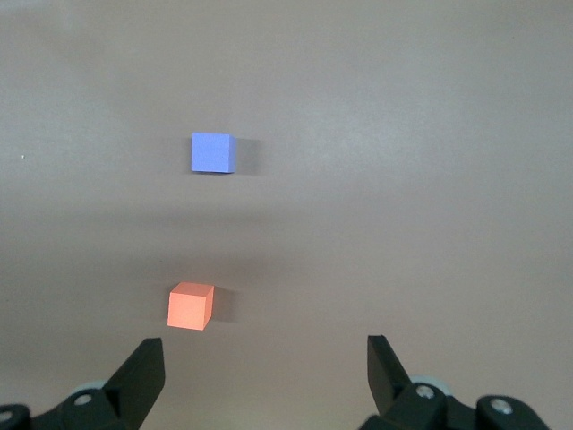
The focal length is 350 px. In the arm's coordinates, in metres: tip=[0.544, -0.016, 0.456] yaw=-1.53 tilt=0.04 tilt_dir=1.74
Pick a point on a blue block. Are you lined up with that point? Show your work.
Blue block: pixel (213, 150)
Going straight down, the gripper lands at: (291, 218)
Error right in the picture ~ -0.119 m
Error up in the picture ~ 0.119 m
Picture right, in the arm's axes = (cos(yaw), sin(yaw)) = (cos(-1.53), sin(-1.53)) = (0.041, -0.999)
Picture up, in the arm's axes = (-sin(yaw), cos(yaw)) = (0.999, 0.041)
Move = error right * picture right + error up * picture up = -0.119 * (0.041, -0.999) + 0.119 * (0.999, 0.041) = (0.114, 0.124) m
Target = tip + move = (0.544, -0.016) + (0.114, 0.124) = (0.658, 0.108) m
Distance to move = sqrt(0.114**2 + 0.124**2) = 0.168 m
Lined up (within 0.02 m)? 0.168 >= 0.02, so no
